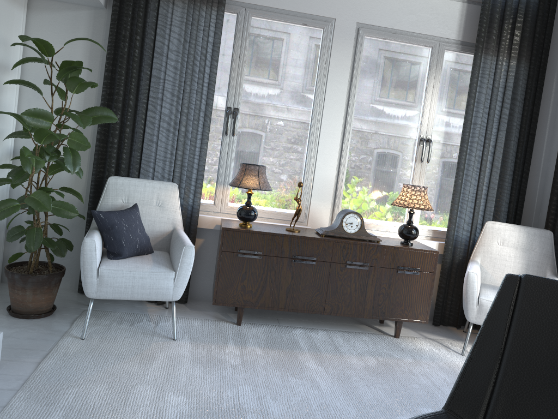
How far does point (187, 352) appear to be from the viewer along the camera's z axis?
2513 mm

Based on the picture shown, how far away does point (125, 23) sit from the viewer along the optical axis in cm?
307

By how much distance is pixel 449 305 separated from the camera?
3534 mm

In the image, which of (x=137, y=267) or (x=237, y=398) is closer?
(x=237, y=398)

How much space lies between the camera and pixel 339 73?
3.42 m

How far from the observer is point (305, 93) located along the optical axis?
3426 millimetres

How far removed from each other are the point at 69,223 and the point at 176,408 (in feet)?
5.83

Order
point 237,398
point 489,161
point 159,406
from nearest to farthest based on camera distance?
1. point 159,406
2. point 237,398
3. point 489,161

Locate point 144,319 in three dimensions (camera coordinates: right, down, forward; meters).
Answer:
(-0.80, 0.78, 2.89)

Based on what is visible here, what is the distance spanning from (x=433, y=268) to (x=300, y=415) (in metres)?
1.48

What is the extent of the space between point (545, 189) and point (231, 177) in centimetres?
239

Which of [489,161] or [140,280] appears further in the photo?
[489,161]

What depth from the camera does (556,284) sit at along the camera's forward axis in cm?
138

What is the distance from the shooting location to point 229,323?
3.02 meters

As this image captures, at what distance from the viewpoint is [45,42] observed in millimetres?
2477

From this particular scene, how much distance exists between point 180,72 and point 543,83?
2602mm

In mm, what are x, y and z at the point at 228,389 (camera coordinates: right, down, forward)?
(-226, 894, 2164)

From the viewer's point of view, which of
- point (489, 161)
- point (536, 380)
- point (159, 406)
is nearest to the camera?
point (536, 380)

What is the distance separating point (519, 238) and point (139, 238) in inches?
99.4

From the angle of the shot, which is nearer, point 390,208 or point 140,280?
point 140,280

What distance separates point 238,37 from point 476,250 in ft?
7.37

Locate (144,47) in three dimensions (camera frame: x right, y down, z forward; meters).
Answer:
(-0.88, -0.93, 3.15)

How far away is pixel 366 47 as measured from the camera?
11.3 feet
